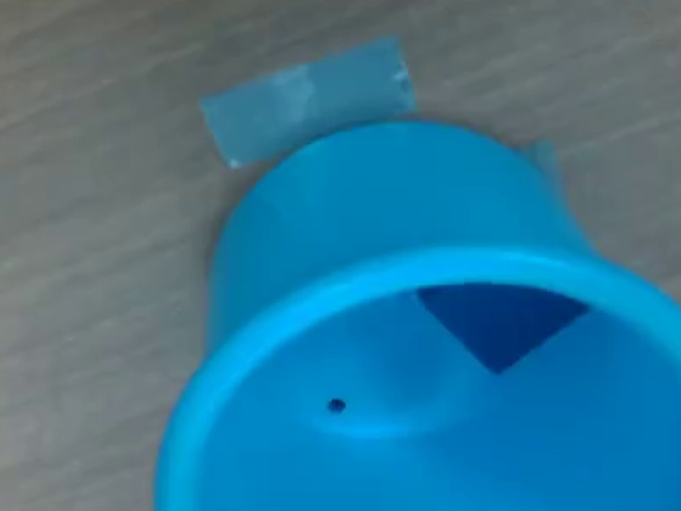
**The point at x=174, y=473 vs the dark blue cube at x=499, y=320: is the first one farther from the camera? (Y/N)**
N

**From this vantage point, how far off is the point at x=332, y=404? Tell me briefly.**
About 261 mm from the camera.

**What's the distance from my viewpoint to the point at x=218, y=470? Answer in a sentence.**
I'd estimate 204 mm.

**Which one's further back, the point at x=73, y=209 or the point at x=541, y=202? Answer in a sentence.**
I'd go with the point at x=73, y=209.

